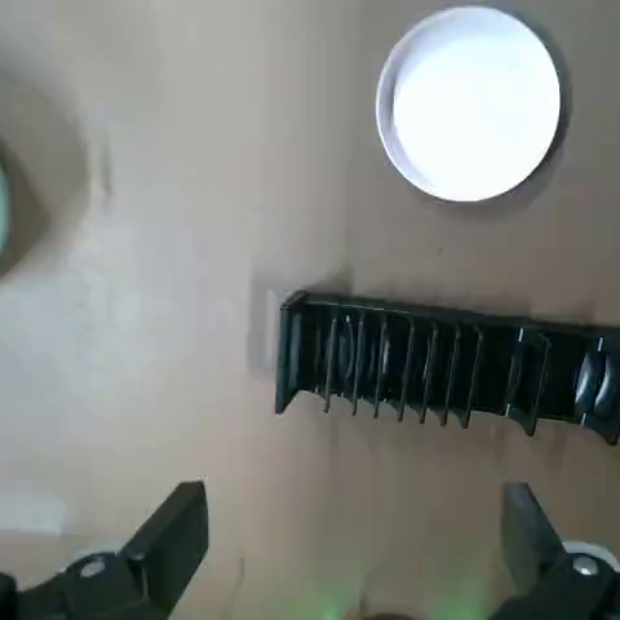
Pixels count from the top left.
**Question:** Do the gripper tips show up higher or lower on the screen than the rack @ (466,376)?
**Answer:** lower

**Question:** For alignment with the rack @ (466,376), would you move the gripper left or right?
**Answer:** right

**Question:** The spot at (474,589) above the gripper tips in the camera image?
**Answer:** no

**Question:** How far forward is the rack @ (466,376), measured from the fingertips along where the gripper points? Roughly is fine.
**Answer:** 16 inches

